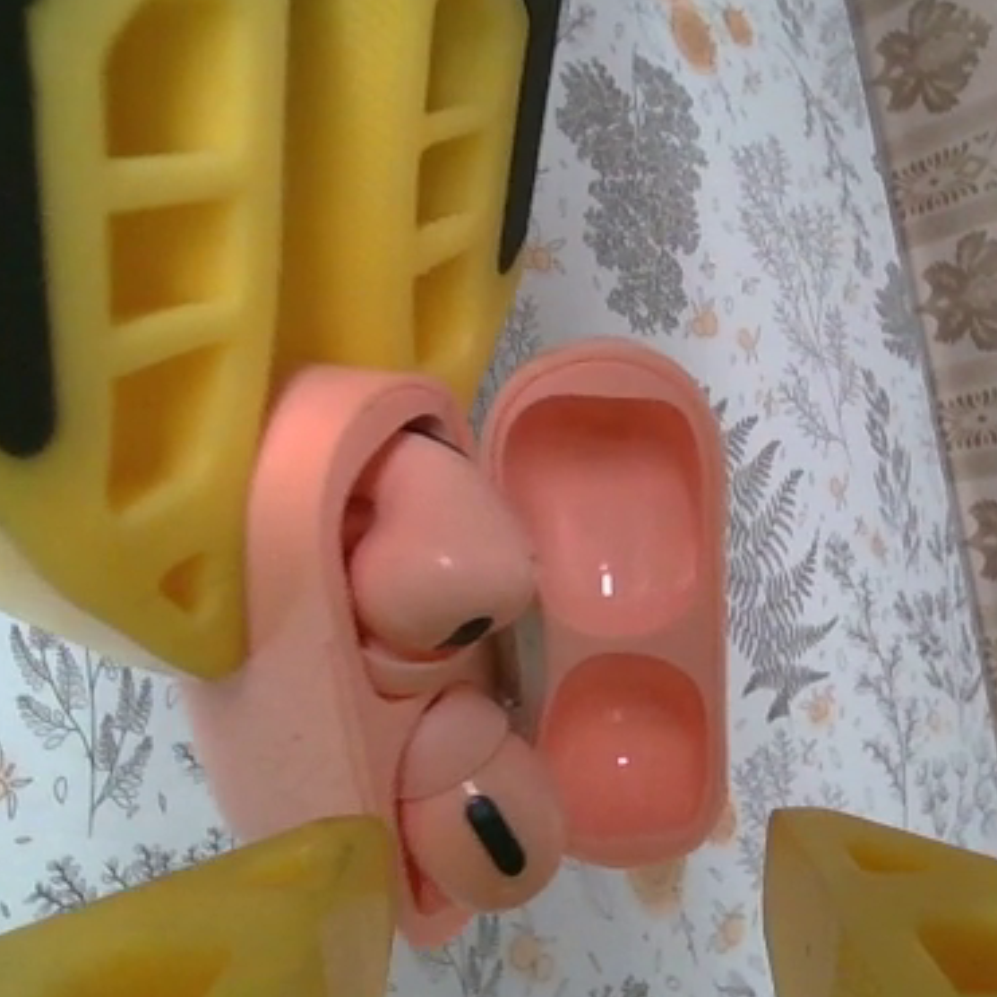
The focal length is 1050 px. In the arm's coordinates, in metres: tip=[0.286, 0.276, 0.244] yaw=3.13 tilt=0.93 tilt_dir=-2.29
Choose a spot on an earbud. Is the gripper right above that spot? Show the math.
Earbud: at (479, 799)
Going straight down, the gripper lands at: (546, 856)
Error right in the picture ≈ -0.007 m
Error up in the picture ≈ 0.005 m
Picture right, in the arm's axes = (cos(yaw), sin(yaw)) = (cos(3.13), sin(3.13)) = (-1.000, 0.012)
Picture up, in the arm's axes = (-sin(yaw), cos(yaw)) = (-0.012, -1.000)
Move = error right × picture right + error up × picture up = -0.007 × (-1.000, 0.012) + 0.005 × (-0.012, -1.000) = (0.007, -0.005) m
Goal = tip + move = (0.286, 0.276) + (0.007, -0.005) = (0.293, 0.271) m
Length of the move = √(0.007² + (-0.005)²) = 0.009 m
Lined up (within 0.02 m)? 0.009 < 0.02, so yes
